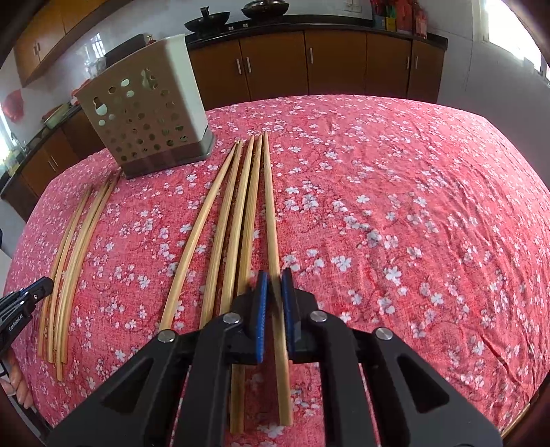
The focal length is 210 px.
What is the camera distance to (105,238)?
174mm

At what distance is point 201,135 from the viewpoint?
210 mm

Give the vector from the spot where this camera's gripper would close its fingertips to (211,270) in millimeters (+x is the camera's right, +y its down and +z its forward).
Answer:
(-43, -5, 5)

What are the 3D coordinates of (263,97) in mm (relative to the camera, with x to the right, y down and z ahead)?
(-72, -812, 1192)

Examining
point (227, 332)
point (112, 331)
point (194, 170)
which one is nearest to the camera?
point (227, 332)

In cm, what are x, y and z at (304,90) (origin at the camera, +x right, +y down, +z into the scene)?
(19.1, -86.3, 118.1)

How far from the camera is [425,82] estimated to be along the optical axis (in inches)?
41.69

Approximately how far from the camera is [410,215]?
0.484ft

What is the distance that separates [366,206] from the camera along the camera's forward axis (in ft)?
0.517

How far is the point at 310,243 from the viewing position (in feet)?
0.474

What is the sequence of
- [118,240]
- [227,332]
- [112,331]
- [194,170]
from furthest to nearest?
[194,170] > [118,240] > [112,331] > [227,332]

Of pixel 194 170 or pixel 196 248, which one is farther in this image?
pixel 194 170

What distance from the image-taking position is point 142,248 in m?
0.159

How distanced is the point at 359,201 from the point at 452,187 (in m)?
0.117

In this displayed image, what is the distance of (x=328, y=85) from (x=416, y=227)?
1385 mm

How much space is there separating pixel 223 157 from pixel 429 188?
0.216 m

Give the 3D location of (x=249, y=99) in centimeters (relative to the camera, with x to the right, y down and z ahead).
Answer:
(-16.4, -79.6, 118.8)

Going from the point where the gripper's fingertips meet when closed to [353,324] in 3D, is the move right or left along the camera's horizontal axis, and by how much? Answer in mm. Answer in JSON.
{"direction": "right", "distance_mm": 45}

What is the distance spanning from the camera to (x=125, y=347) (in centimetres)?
10.7

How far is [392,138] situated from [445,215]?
0.407 feet

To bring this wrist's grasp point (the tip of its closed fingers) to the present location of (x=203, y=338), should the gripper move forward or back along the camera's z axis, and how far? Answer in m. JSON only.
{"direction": "back", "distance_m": 0.065}

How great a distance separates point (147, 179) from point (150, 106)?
0.092m

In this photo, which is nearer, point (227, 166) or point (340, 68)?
point (227, 166)

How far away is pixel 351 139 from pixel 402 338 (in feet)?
0.676

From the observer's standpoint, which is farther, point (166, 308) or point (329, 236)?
point (329, 236)

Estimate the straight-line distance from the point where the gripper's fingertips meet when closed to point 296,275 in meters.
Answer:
0.013

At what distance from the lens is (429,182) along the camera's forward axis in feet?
0.548
